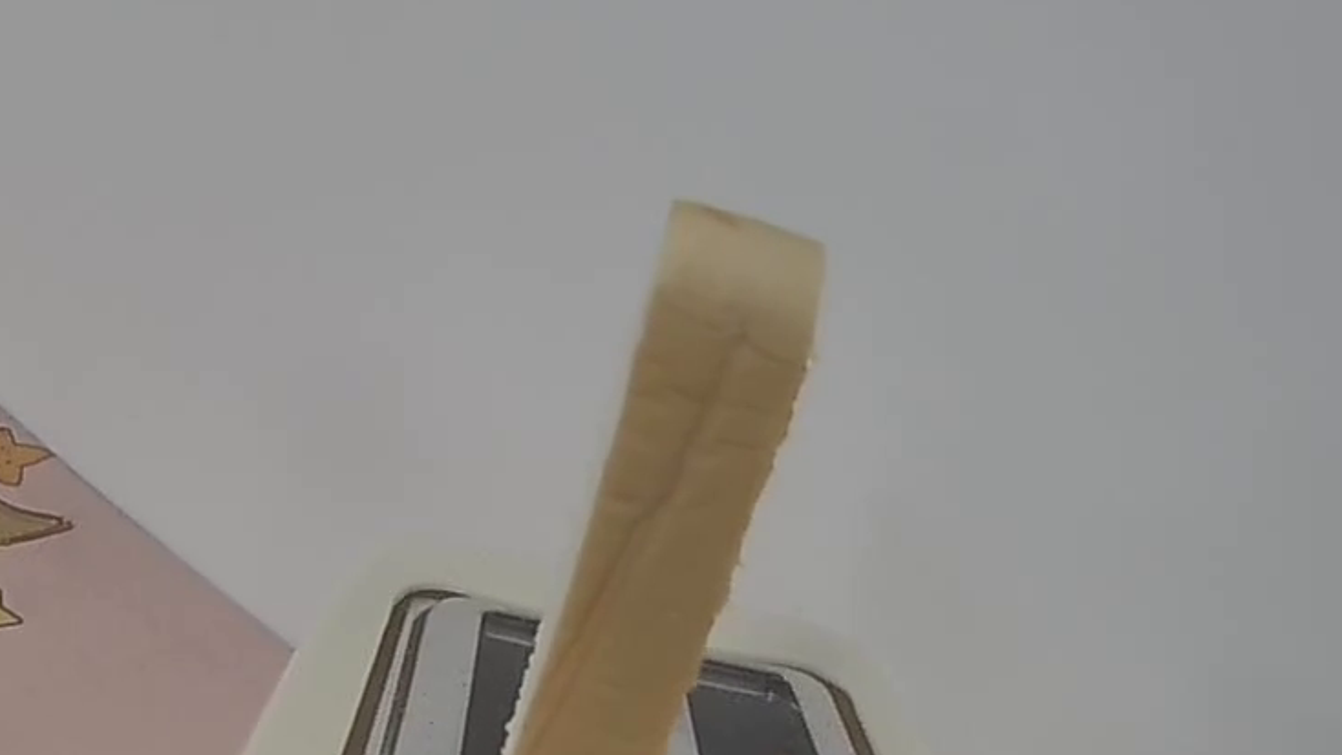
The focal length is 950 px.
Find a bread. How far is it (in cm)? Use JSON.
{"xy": [666, 545], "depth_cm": 6.8}
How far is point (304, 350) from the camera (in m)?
0.405
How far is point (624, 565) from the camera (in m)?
0.069
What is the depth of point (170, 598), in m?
0.433
